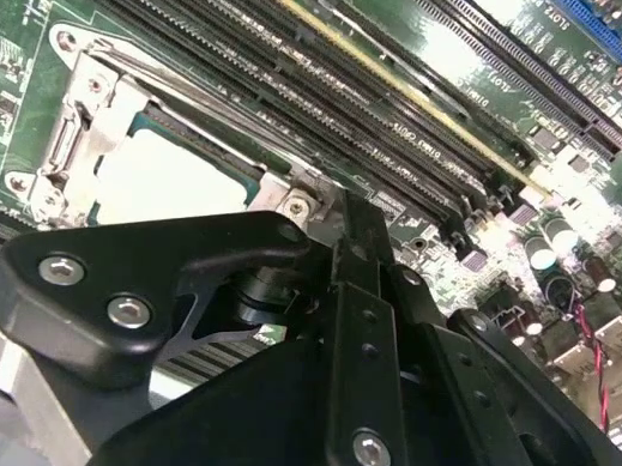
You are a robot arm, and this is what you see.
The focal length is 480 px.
Give me the depth of pixel (x=8, y=165).
(A) 9.7 inches
(B) 6.4 inches
B
Which one's nearer, pixel (x=302, y=4) or pixel (x=83, y=428)?
(A) pixel (x=83, y=428)
(B) pixel (x=302, y=4)
A
Pixel (x=88, y=406) is less than 1.3 inches from camera, true?
(A) Yes
(B) No
B
Do you think pixel (x=387, y=82) or pixel (x=409, y=301) is closer to the camera?
(A) pixel (x=409, y=301)
(B) pixel (x=387, y=82)
A
What's the range from the camera to pixel (x=95, y=328)?
(A) 1.6 inches
(B) 2.6 inches
B
Taking depth into account, what's the distance between pixel (x=409, y=301) and pixel (x=302, y=4)?
(A) 1.8 inches
(B) 3.2 inches
(C) 1.0 inches
B
